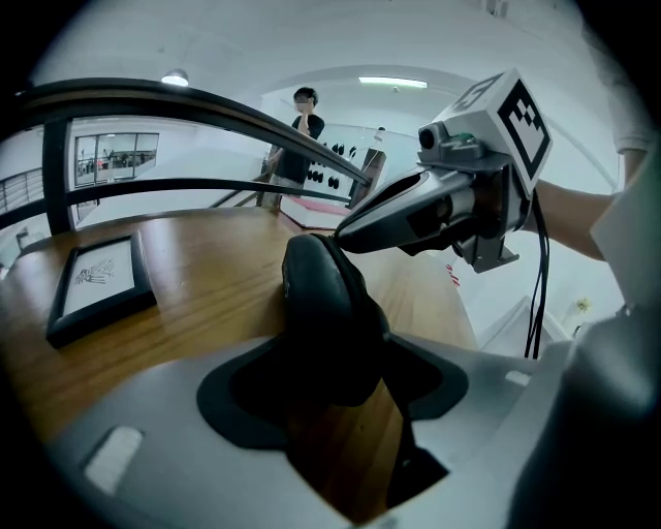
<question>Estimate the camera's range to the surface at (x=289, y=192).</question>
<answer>approximately 626 millimeters</answer>
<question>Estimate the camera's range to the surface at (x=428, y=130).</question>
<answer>approximately 94 millimeters</answer>
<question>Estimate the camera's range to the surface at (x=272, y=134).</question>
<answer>approximately 397 millimeters</answer>
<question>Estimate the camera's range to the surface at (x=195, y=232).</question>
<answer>approximately 204 millimeters</answer>
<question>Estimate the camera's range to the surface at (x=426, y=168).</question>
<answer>approximately 112 millimeters</answer>
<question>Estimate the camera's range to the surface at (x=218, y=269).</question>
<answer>approximately 159 millimeters</answer>
